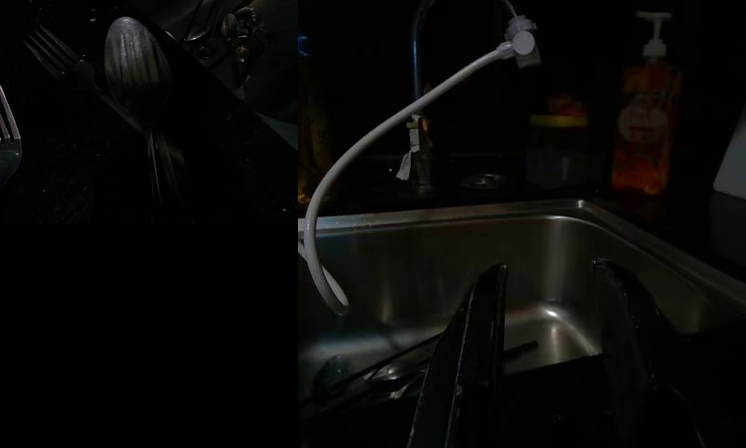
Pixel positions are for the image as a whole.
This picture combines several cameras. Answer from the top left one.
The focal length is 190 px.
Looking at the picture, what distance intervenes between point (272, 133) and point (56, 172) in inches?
7.50

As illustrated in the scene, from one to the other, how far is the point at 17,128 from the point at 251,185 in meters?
0.193

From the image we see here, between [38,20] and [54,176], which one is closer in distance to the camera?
[54,176]

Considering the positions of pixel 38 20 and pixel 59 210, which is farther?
pixel 38 20

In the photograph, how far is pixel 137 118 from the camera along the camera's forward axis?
104mm

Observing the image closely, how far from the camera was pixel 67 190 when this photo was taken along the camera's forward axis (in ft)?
0.467

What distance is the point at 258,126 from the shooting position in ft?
0.578

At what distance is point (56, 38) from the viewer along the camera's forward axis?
186 millimetres

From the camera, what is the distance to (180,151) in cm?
11.2

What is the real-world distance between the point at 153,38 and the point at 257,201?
4.29 inches

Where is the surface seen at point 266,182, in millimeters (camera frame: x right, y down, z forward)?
(95, 58, 154)

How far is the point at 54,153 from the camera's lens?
0.152 meters

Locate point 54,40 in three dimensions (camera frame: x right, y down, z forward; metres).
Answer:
(-0.095, -0.070, 0.186)

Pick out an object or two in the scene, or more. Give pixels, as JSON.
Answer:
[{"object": "spoon", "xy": [137, 70]}]

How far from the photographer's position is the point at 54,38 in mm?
189

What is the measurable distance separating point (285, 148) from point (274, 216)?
0.059m

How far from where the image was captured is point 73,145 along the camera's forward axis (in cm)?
15.1
